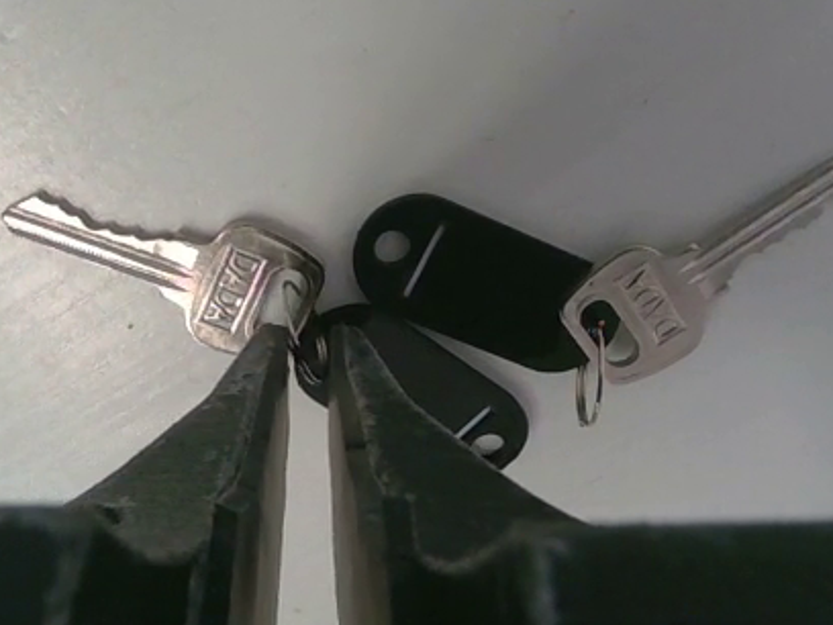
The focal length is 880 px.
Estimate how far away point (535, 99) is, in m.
0.136
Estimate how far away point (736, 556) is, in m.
0.033
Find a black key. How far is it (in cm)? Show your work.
Pixel: (456, 270)
Endpoints: (360, 232), (559, 314)
Size in pixels = √((559 - 360)² + (314 - 232)²) = 215 px
True size ≈ 3.7 cm
Depth = focal length · true size / size in pixels = 880 · 3.7 / 215 = 15.1 cm
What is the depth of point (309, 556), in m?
0.177
